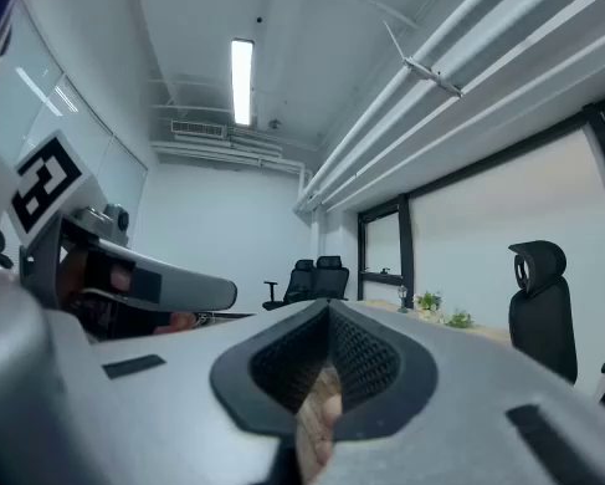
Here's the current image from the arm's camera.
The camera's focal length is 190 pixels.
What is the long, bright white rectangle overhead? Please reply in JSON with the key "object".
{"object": "ceiling light"}
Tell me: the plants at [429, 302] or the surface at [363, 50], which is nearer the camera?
the plants at [429, 302]
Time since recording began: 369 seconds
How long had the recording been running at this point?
369 seconds
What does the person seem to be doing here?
They seem to be handling a pair of hand-held grippers, though the exact task isn't clear.
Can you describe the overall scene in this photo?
This is a wide-angle view of a white-walled room, seen from just behind a grey gripper with dark textured pads. Black office chairs and some greenery are near the windows, and white pipes and a bright rectangular light run along the ceiling. On the left is another grey device with a black-and-white square marker, and a hand is partly visible around it.
